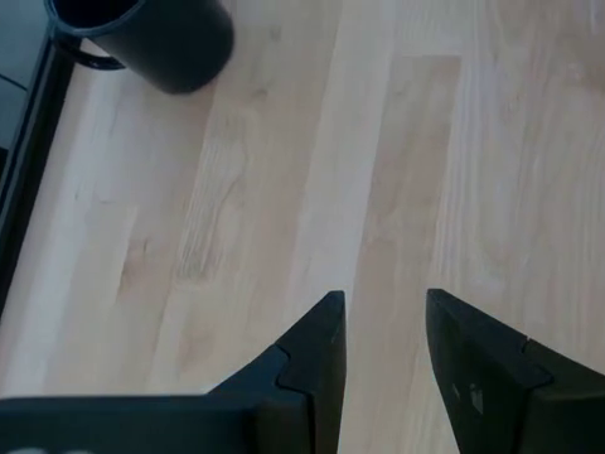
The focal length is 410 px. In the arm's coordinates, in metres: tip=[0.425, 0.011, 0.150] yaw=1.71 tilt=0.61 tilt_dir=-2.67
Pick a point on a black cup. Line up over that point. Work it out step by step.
Black cup: at (154, 37)
Spot straight below the gripper: (417, 314)
Offset right in the picture: about -0.163 m
Offset up in the picture: about 0.181 m
Picture right, in the arm's axes = (cos(yaw), sin(yaw)) = (cos(1.71), sin(1.71)) = (-0.139, 0.990)
Picture up, in the arm's axes = (-sin(yaw), cos(yaw)) = (-0.990, -0.139)
Move = offset right * picture right + offset up * picture up = -0.163 * (-0.139, 0.990) + 0.181 * (-0.990, -0.139) = (-0.157, -0.187) m
Goal = tip + move = (0.425, 0.011) + (-0.157, -0.187) = (0.268, -0.176) m
Distance to move = sqrt((-0.157)^2 + (-0.187)^2) = 0.244 m
Lined up before the move (within 0.02 m)? 0.244 >= 0.02, so no
